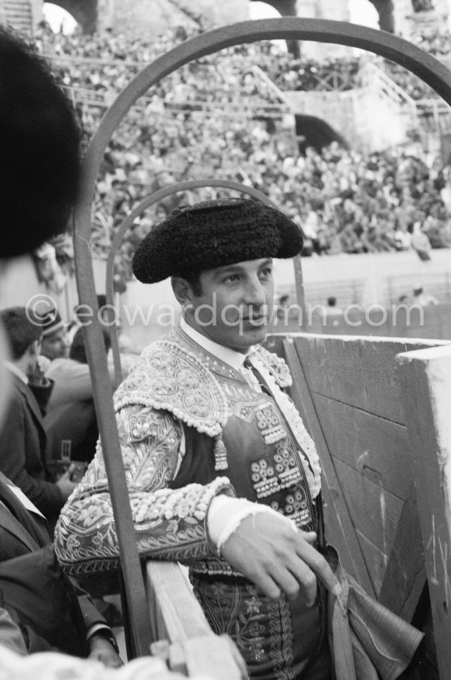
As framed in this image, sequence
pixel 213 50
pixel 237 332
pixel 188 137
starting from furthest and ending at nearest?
1. pixel 188 137
2. pixel 237 332
3. pixel 213 50

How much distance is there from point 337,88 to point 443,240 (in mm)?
4671

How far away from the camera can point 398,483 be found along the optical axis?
1.70 meters

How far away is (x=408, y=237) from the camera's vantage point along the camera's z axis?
595 inches

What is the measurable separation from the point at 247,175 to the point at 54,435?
1247 centimetres

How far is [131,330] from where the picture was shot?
1173cm

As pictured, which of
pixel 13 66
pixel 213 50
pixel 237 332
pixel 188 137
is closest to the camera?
pixel 13 66

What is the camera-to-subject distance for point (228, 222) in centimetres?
155

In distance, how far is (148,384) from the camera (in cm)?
148

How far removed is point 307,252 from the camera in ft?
47.7

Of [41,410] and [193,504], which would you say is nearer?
[193,504]

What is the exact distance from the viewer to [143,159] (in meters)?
14.6

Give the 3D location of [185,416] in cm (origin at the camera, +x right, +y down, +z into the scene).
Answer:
(-7, 14, 143)

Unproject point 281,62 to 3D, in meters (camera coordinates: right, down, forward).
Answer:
(1.26, -6.24, 17.16)

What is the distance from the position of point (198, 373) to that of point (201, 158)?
558 inches

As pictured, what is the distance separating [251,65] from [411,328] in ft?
29.3

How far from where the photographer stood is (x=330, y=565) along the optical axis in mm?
1563

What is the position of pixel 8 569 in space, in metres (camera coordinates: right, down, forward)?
(-0.35, 0.37, 1.21)

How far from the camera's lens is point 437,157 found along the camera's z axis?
16312mm

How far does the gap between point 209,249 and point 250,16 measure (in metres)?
17.8

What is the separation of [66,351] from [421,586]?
13.8 feet

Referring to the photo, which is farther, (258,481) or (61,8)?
(61,8)
